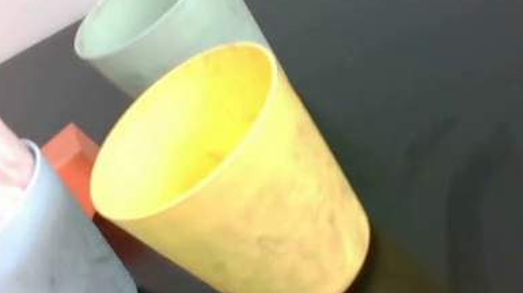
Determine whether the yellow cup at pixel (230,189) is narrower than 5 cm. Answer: no
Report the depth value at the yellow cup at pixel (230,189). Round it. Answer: Roughly 0.25 m from the viewpoint.
